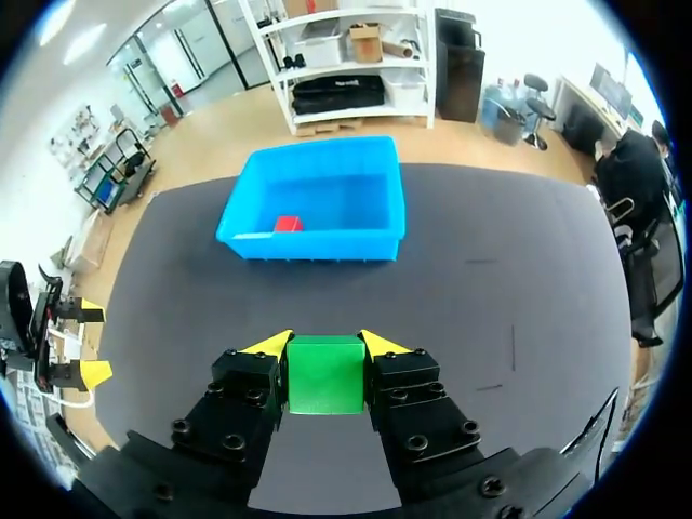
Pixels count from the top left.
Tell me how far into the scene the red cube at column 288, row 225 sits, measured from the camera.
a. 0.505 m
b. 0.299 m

b.

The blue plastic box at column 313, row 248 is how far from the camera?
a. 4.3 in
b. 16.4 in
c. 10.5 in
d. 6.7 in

c.

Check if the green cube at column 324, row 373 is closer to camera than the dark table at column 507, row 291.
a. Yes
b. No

a.

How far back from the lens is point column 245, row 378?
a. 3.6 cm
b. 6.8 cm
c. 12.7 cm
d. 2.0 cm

b.

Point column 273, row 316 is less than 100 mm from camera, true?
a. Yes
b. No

b.

